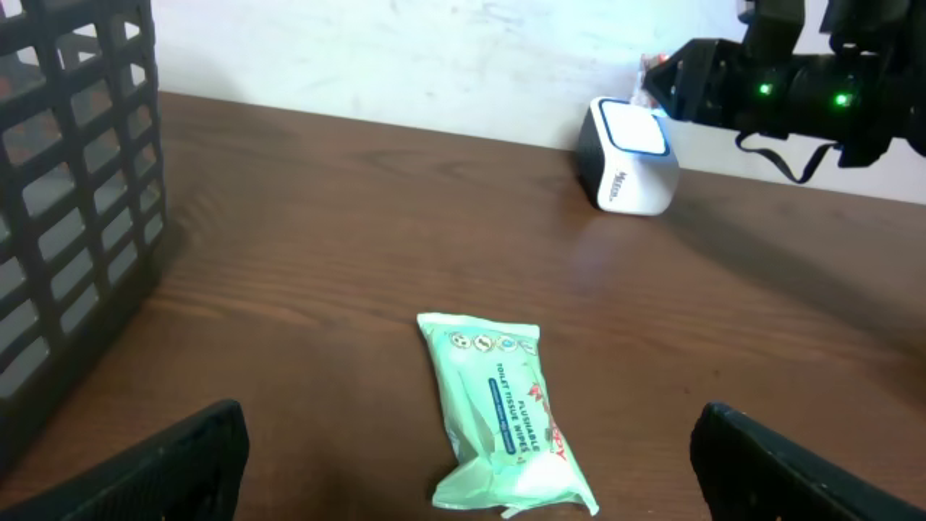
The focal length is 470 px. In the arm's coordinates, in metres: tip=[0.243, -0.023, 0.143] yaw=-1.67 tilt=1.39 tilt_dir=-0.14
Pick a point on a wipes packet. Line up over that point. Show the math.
Wipes packet: at (518, 472)
Where the gripper would land: below the image
Gap right in the image: about 0.053 m
Gap up in the image: about 0.067 m
Image right, in the arm's axes = (cos(yaw), sin(yaw)) = (cos(-1.67), sin(-1.67)) = (-0.099, -0.995)
Image up, in the arm's axes = (-sin(yaw), cos(yaw)) = (0.995, -0.099)
Move = gap right * image right + gap up * image up = 0.053 * (-0.099, -0.995) + 0.067 * (0.995, -0.099) = (0.061, -0.059) m
Target = tip + move = (0.243, -0.023) + (0.061, -0.059) = (0.304, -0.082) m
Length of the move = sqrt(0.061^2 + (-0.059)^2) = 0.085 m
Lined up already (within 0.02 m)? 0.085 >= 0.02, so no
